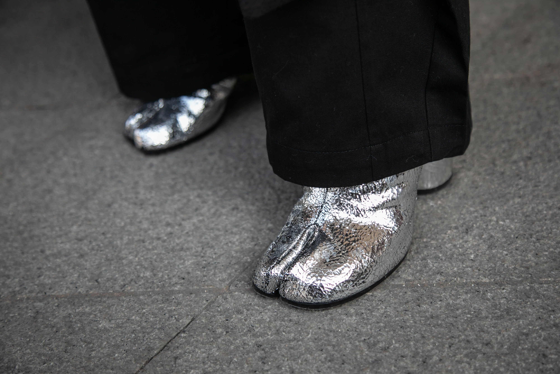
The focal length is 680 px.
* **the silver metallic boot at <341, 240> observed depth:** 0.573m
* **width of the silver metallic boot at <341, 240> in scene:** 0.099m
